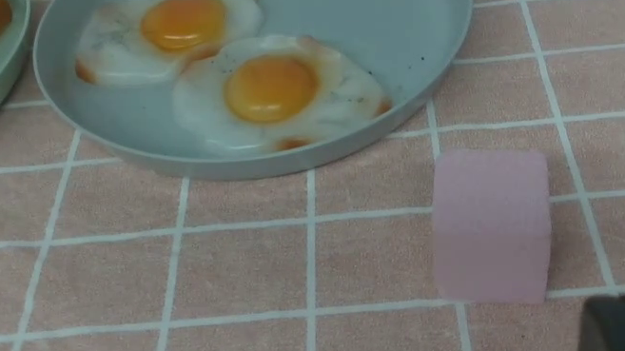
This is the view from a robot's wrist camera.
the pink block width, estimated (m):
0.04
